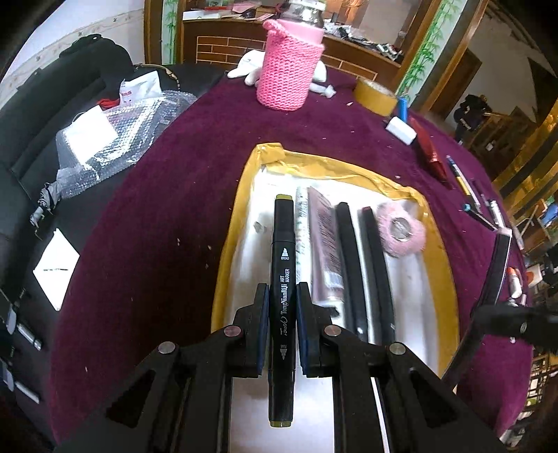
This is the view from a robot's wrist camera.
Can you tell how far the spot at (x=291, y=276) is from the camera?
4.6 inches
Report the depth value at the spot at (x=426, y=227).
7.2 inches
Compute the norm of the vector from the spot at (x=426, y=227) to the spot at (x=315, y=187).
4.9 inches
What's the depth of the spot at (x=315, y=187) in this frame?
7.4 inches
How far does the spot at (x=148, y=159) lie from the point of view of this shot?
7.5 inches
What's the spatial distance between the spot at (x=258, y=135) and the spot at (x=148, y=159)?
5.2 inches
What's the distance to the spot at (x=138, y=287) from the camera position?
5.2 inches
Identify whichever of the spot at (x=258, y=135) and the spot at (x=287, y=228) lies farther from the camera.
the spot at (x=258, y=135)
